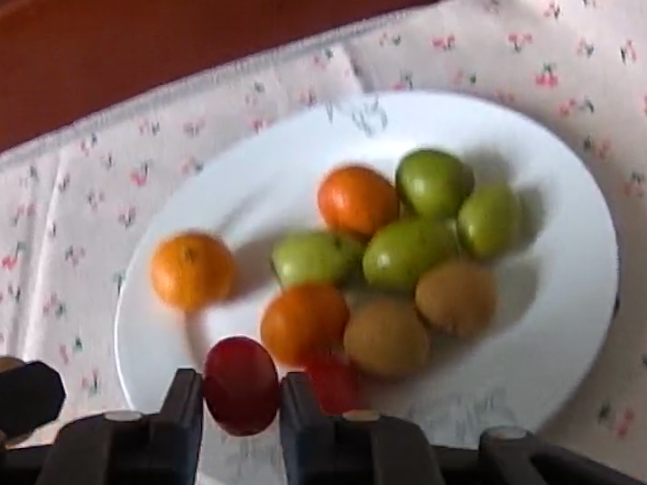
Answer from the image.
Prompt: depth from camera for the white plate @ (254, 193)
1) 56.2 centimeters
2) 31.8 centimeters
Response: 2) 31.8 centimeters

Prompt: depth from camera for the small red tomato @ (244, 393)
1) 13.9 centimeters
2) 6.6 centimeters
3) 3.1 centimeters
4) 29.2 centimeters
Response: 1) 13.9 centimeters

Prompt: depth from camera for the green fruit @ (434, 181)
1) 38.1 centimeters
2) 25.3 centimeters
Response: 2) 25.3 centimeters

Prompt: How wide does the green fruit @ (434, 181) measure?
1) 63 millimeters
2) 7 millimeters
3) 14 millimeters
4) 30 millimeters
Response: 4) 30 millimeters

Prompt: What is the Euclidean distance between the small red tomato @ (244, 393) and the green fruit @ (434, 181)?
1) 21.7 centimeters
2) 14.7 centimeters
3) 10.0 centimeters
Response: 2) 14.7 centimeters

